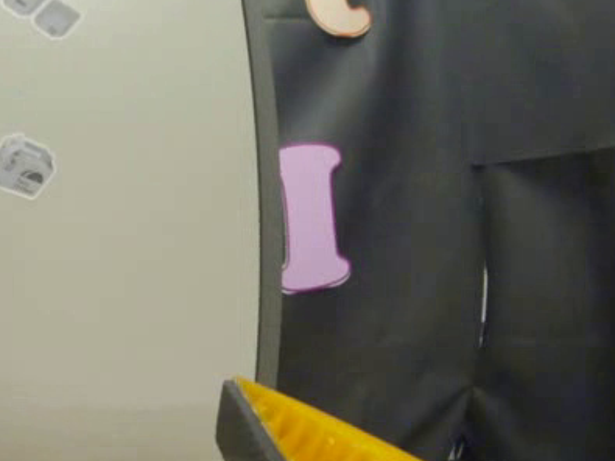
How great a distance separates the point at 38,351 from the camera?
300mm

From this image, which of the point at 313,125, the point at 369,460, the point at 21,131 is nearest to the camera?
the point at 369,460

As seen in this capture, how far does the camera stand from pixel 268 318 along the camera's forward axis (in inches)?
14.36

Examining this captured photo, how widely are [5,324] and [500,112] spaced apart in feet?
3.412

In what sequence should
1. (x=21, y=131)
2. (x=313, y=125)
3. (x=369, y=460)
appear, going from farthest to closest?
(x=313, y=125), (x=21, y=131), (x=369, y=460)

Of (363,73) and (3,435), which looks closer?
(3,435)

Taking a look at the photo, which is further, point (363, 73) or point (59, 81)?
point (363, 73)

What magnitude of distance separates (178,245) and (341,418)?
2.869ft

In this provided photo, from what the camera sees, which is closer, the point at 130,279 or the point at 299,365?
the point at 130,279

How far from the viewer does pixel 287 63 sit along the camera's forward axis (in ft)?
3.125

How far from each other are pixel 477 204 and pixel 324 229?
0.394 m

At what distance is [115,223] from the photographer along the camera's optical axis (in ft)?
1.037

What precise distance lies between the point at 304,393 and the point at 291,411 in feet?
3.091

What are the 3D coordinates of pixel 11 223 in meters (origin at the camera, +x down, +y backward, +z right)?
(-0.004, -0.287, -0.193)

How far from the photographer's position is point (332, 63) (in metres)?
0.990

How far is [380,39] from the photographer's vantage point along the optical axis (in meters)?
1.031

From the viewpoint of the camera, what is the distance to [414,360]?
1.093 m

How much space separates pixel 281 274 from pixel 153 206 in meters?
0.109

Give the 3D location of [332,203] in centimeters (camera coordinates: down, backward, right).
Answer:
(-5.9, -99.8, 5.1)

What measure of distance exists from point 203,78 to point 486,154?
88.7 cm

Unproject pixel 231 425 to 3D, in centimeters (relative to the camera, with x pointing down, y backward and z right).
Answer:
(6.6, -14.0, -1.8)

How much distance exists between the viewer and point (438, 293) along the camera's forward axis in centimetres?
109.6

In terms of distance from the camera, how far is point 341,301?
102.0 centimetres
